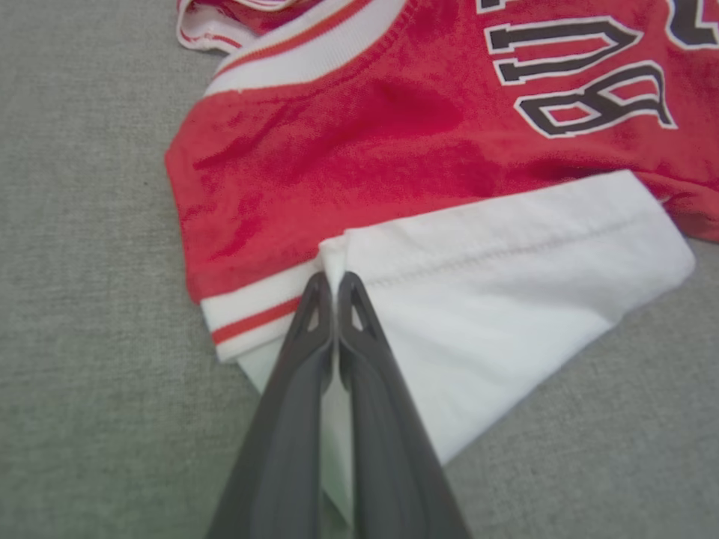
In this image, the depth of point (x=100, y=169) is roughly 12cm.
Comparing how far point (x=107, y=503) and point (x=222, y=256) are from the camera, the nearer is point (x=107, y=503).
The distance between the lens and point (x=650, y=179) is 14cm.
